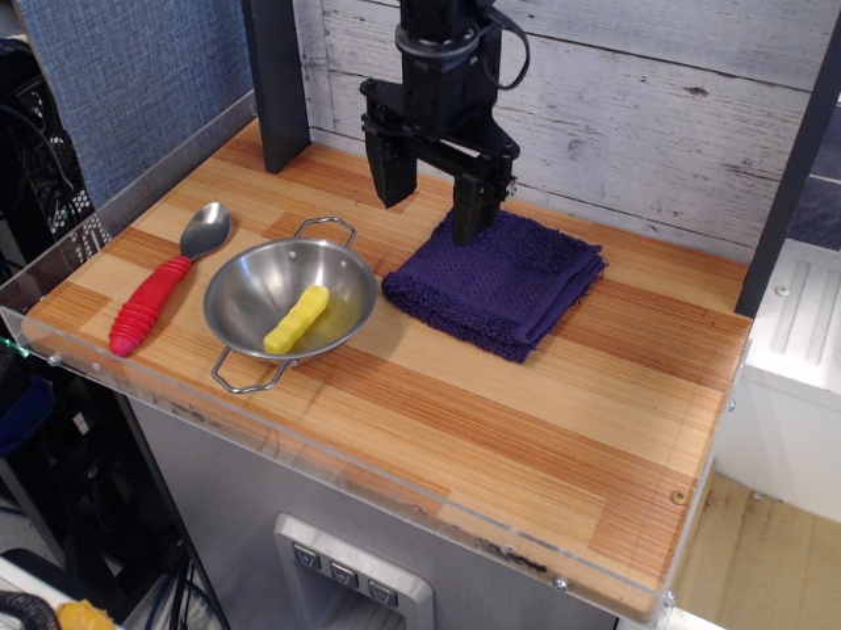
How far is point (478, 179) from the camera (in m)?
0.399
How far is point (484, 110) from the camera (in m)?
0.415
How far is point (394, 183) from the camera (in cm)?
45.9
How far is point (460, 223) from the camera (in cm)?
42.7
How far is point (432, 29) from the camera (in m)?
0.367
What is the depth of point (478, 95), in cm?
40.8
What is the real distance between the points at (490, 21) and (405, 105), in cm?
5.8
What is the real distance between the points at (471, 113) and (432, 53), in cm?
5.1
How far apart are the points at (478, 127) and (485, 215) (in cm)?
5.5
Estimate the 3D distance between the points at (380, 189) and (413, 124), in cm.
6.2
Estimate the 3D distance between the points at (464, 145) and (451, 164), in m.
0.023
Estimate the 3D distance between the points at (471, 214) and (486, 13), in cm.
9.9
